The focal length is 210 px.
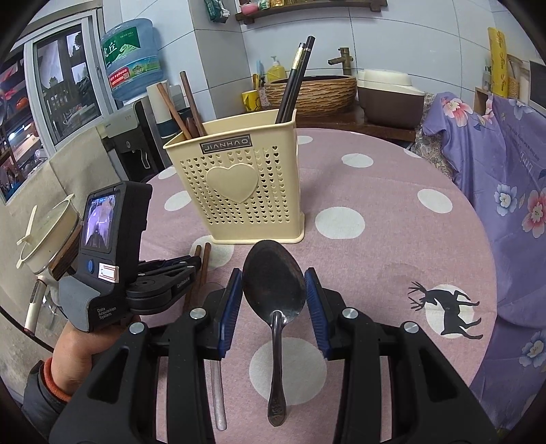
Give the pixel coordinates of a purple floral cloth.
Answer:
(504, 191)

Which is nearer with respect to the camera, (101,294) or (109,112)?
(101,294)

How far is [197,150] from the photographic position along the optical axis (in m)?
0.194

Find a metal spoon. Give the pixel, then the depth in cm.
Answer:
(274,283), 12.1 cm

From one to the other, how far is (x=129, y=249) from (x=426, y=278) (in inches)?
11.60

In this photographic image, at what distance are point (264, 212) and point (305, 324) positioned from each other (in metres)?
0.132

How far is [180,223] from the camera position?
34.6 cm

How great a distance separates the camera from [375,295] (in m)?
0.195

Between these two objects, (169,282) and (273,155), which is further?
(273,155)

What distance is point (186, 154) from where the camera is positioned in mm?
198

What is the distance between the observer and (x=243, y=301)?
0.218 meters

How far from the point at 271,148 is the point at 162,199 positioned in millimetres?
347

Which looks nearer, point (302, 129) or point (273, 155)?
point (273, 155)

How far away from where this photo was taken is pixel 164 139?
746mm

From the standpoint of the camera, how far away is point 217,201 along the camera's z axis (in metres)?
0.241

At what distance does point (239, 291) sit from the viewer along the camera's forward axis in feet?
0.352

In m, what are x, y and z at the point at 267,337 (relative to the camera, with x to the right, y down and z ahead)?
(-0.007, 0.115, 0.183)

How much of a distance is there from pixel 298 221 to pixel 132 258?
18.7cm

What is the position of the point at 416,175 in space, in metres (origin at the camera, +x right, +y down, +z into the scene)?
(0.286, -0.091, 0.342)

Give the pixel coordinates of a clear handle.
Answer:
(218, 392)
